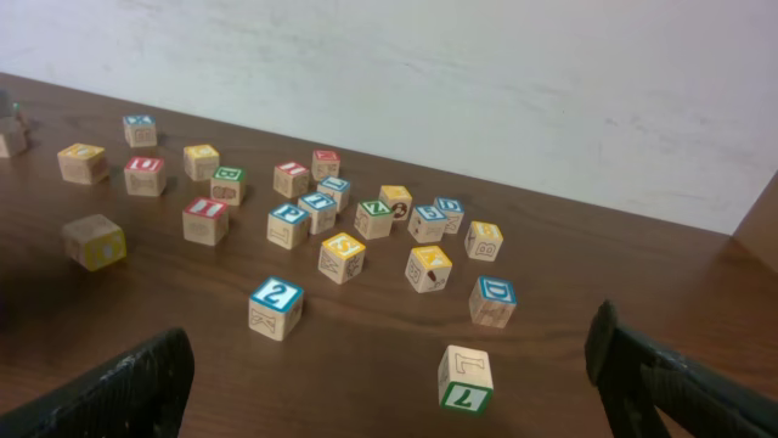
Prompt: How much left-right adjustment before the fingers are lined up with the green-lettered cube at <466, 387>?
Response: From here, 53 mm right.

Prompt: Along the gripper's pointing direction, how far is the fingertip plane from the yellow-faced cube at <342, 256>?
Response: 226 mm or so.

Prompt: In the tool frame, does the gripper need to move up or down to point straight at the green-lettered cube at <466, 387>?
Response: It's down in the gripper's frame.

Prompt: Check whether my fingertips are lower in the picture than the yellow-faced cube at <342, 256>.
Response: Yes.

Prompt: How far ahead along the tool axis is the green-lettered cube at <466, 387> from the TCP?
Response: About 118 mm along the axis.

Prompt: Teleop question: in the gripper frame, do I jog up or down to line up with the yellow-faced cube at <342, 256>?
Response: Go down.

